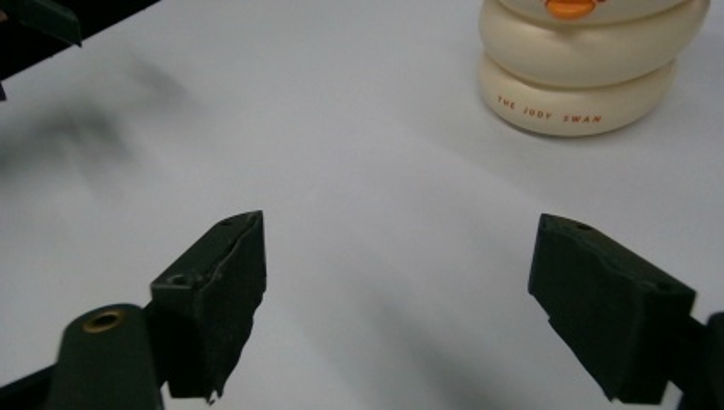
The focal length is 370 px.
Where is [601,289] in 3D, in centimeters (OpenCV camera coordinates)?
(4.8, 1.7, 7.3)

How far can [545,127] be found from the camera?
0.201 m

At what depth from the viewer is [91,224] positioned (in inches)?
10.20

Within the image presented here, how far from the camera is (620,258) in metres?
0.073

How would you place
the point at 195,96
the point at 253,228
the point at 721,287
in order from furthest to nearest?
the point at 195,96
the point at 721,287
the point at 253,228

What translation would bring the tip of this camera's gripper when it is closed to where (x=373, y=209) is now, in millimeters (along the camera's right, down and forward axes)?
(-2, -4, 98)

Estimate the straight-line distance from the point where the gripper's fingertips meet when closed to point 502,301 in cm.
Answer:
8.1

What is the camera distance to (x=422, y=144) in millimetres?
232

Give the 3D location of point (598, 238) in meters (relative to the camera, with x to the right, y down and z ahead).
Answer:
(0.053, 0.007, 0.082)

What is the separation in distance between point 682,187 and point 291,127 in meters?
0.232

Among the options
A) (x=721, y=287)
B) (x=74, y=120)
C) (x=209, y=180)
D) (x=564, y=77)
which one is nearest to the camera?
(x=721, y=287)

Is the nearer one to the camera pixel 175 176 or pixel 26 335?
pixel 26 335

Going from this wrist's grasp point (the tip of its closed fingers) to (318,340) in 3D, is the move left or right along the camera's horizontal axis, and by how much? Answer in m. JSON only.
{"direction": "left", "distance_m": 0.029}

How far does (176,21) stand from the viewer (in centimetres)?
45.4

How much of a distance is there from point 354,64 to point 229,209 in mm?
158

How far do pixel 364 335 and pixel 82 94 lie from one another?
405mm

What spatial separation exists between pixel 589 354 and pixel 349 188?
0.162 metres

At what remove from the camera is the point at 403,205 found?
0.207m

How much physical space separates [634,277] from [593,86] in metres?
0.145

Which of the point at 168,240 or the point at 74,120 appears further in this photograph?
the point at 74,120

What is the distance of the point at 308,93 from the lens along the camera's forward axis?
29.6 cm

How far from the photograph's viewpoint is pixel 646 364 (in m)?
0.066

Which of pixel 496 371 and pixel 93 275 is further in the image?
pixel 93 275

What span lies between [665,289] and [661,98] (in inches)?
6.88

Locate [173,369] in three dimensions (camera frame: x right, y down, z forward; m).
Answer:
(-0.034, 0.030, 0.066)

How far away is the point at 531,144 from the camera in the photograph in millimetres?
212

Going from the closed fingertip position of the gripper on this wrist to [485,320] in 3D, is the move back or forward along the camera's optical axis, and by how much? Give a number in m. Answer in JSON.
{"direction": "forward", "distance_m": 0.047}
